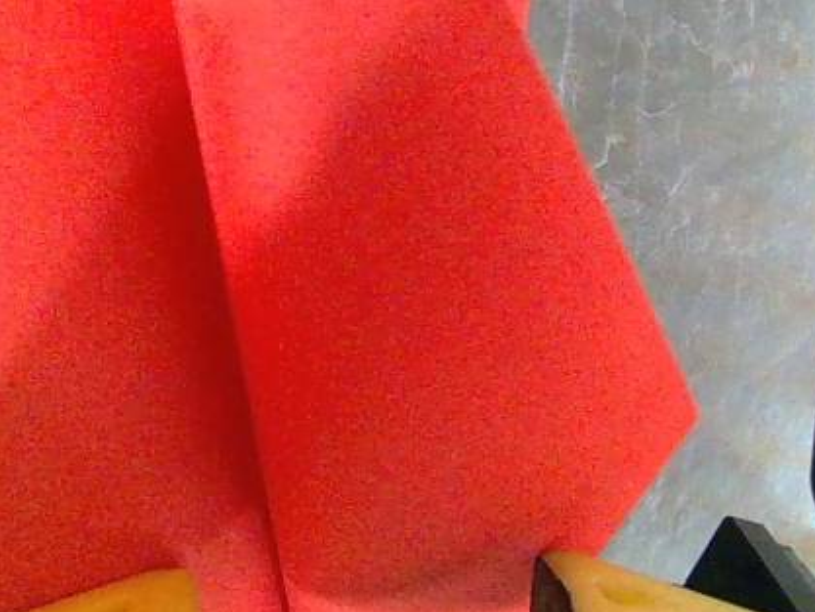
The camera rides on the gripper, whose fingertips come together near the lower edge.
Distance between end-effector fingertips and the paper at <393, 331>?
34 mm.
